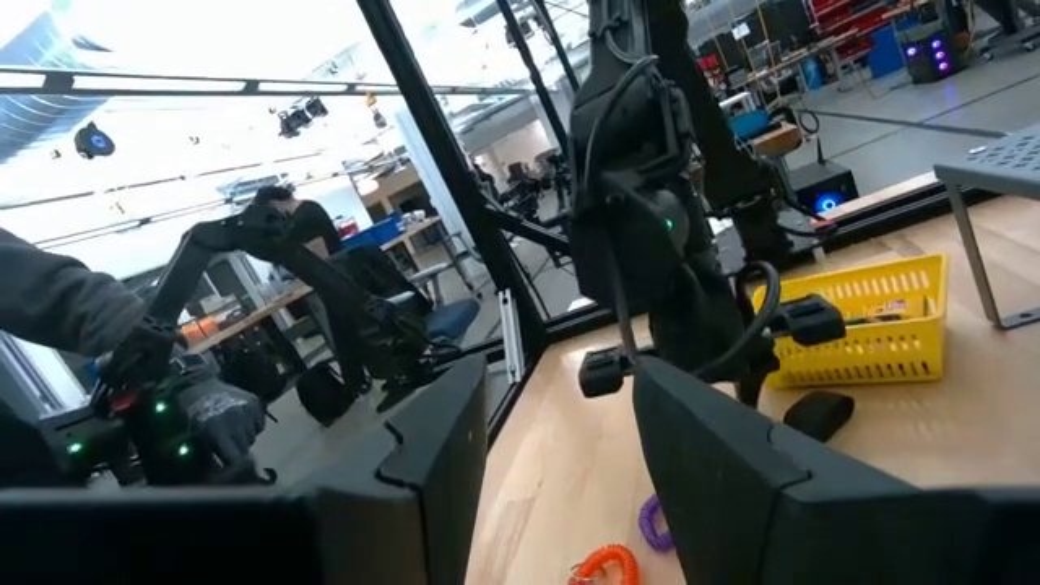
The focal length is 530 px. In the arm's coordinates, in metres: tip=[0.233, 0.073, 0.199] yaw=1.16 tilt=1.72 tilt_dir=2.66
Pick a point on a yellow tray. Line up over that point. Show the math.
Yellow tray: pixel (886, 351)
Going straight down, the gripper lands: below the picture
Gap right in the picture ≈ 0.199 m
Gap up in the picture ≈ 0.268 m
Picture right, in the arm's axes = (cos(yaw), sin(yaw)) = (cos(1.16), sin(1.16)) = (0.399, 0.917)
Picture up, in the arm's axes = (-sin(yaw), cos(yaw)) = (-0.917, 0.399)
Move = gap right * picture right + gap up * picture up = 0.199 * (0.399, 0.917) + 0.268 * (-0.917, 0.399) = (-0.166, 0.289) m
New position = tip + move = (0.233, 0.073) + (-0.166, 0.289) = (0.067, 0.362) m
Length of the move = sqrt((-0.166)^2 + 0.289^2) = 0.333 m
Lined up before the move (within 0.02 m)? 0.333 >= 0.02, so no
